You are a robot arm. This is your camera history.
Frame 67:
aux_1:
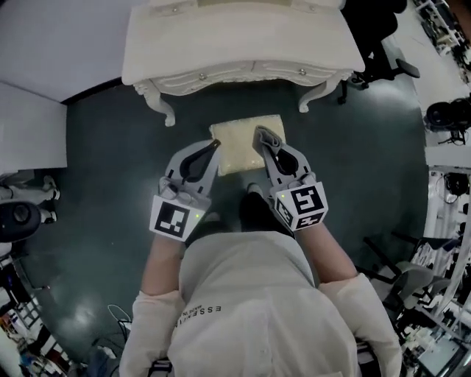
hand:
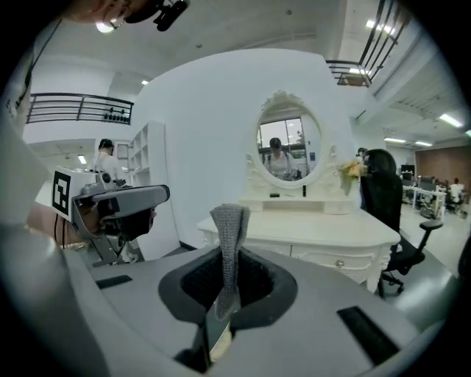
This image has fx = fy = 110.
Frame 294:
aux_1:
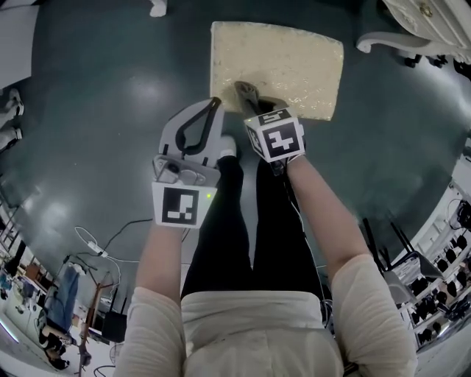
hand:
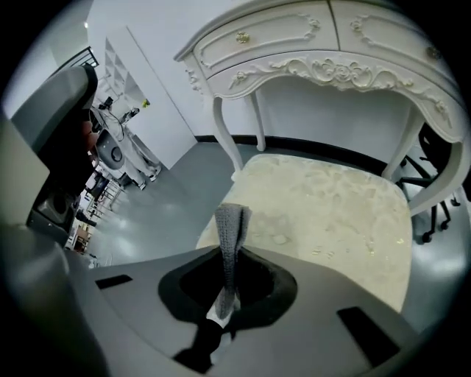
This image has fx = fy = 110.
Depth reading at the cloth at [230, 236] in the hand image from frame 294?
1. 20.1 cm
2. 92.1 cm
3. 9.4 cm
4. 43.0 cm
3

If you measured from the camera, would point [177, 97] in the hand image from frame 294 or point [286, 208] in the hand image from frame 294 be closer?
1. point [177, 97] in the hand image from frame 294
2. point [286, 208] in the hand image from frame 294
2

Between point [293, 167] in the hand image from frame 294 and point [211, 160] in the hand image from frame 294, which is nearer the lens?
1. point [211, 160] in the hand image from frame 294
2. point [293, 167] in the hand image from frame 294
2

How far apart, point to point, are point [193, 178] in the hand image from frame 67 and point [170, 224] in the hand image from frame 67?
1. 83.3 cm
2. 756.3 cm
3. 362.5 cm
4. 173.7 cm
1

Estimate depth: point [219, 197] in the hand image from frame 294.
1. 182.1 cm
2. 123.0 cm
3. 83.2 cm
3

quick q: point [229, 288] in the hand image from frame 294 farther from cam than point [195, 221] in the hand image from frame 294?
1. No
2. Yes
1

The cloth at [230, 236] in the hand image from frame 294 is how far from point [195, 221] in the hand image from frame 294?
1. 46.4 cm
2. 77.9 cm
2

